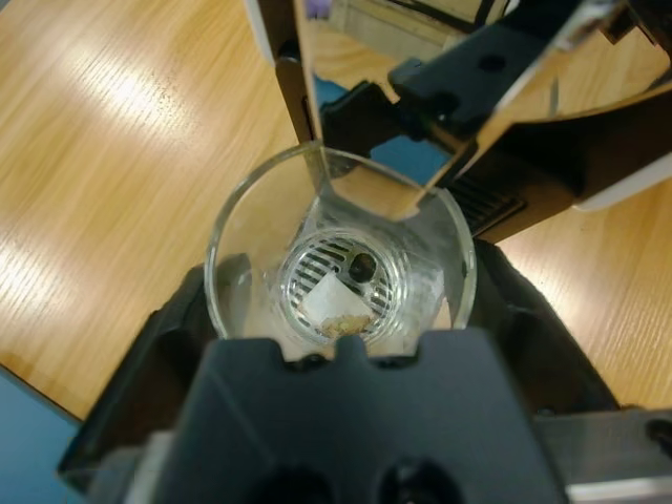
Need the closer of the spot at pixel (566,403) and the spot at pixel (516,254) to the camera. Answer in a sentence.
Answer:
Between the spot at pixel (516,254) and the spot at pixel (566,403), the nearer to the camera turns out to be the spot at pixel (566,403).
Is the gap between the camera and the spot at pixel (165,19) smaller than 100 millimeters?
Answer:
No
So how far away from us is the spot at pixel (637,291) in this picture? [mm] Answer in a sentence.
Answer:
In this image, the depth of the spot at pixel (637,291) is roughly 189 millimeters.
What's the camera depth reading for the spot at pixel (5,230)? [mm] Answer in a sentence.
Answer:
The distance between the lens and the spot at pixel (5,230) is 193 millimeters.
Quick sanity check: the spot at pixel (12,390) more than 120 millimeters out from the camera?
Answer:
Yes
How far does the camera sit from the spot at pixel (26,104)? [mm] Answer in a sentence.
Answer:
The distance between the lens and the spot at pixel (26,104) is 208 millimeters.
What's the as-the-crow-flies distance from the spot at pixel (12,390) to the spot at pixel (516,254)? [mm] Answer in a sentence.
Answer:
The 3D distance between the spot at pixel (12,390) and the spot at pixel (516,254) comes to 313 millimeters.
